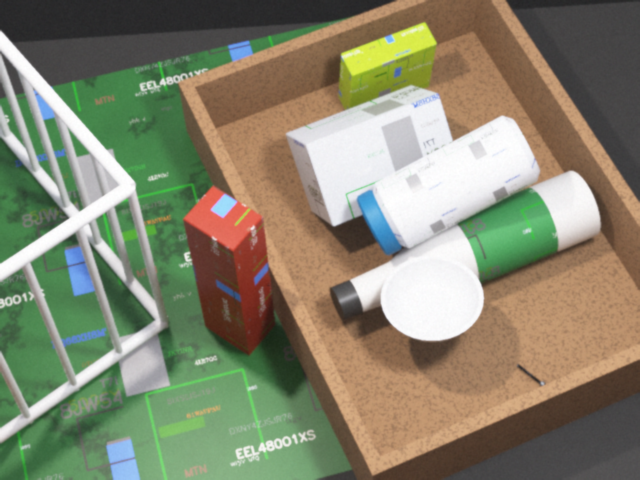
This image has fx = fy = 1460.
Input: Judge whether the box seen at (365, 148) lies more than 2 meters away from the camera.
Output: No
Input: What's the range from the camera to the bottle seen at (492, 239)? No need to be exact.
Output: Around 1.21 meters
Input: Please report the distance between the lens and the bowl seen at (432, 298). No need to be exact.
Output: Around 1.19 meters
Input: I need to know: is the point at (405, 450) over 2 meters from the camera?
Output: No
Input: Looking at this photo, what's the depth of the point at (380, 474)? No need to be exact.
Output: Around 1.09 meters
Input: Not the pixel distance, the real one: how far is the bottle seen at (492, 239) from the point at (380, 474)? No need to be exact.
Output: Around 0.23 meters
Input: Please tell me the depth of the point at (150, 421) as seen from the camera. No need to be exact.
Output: Around 1.20 meters
